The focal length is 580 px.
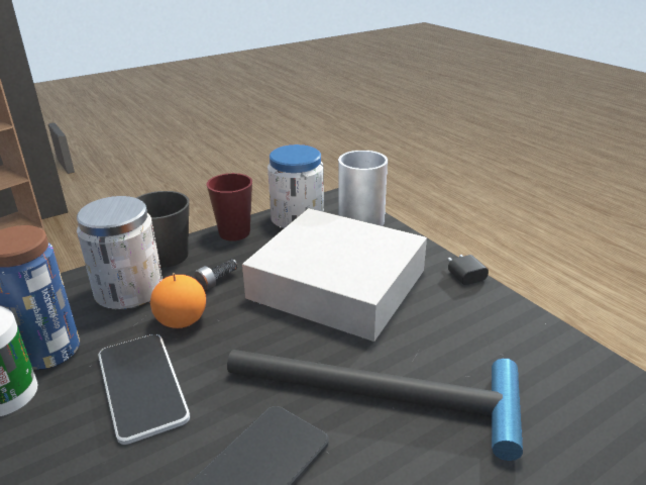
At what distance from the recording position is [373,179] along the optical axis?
2.813 feet

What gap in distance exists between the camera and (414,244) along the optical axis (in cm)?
76.5

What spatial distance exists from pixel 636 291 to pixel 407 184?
118.0 cm

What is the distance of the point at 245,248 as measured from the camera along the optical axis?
86.4 centimetres

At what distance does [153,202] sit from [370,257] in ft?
1.077

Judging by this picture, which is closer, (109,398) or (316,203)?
(109,398)

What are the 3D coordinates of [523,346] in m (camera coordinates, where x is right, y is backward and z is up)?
(0.231, -0.674, -0.119)

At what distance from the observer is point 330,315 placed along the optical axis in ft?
2.284

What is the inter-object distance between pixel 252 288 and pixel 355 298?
0.483ft

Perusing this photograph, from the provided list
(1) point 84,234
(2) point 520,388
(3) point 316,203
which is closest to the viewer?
(2) point 520,388

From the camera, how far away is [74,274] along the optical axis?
0.810 m

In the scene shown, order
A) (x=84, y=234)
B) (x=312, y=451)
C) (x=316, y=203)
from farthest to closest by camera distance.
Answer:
(x=316, y=203) > (x=84, y=234) > (x=312, y=451)

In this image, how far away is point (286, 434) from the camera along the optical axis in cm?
55.7

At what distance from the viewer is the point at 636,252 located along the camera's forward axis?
2383 millimetres

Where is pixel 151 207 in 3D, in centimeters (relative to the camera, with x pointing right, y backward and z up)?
(-24.6, -84.0, 5.0)

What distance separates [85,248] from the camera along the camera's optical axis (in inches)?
27.39

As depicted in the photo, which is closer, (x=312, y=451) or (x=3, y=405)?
(x=312, y=451)

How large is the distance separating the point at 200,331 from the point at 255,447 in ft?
0.643

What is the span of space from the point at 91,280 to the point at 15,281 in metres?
0.145

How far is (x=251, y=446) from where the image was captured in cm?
54.6

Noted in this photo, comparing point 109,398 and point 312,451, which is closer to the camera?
point 312,451

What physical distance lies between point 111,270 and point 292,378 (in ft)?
0.861

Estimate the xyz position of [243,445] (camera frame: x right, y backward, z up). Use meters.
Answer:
(-0.074, -0.547, -0.189)
